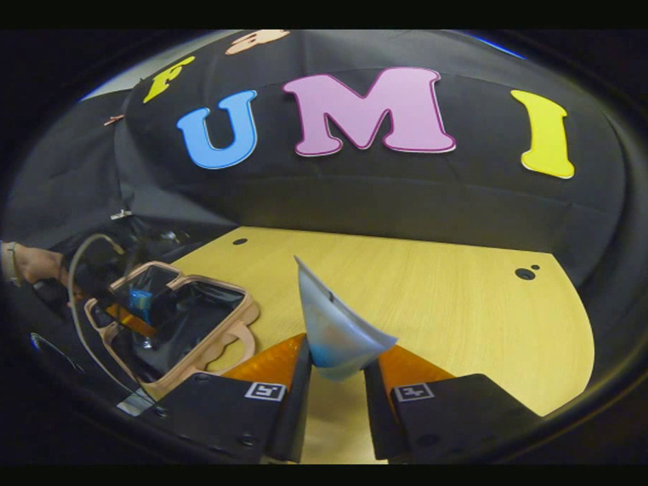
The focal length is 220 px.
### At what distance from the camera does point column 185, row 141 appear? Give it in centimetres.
55.4 cm

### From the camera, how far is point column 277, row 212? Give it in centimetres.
72.0 cm

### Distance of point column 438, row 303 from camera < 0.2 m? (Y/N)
N

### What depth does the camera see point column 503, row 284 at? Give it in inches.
13.7 in

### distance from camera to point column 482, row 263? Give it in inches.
17.0 in

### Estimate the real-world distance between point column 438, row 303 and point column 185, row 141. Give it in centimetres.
95.0 cm

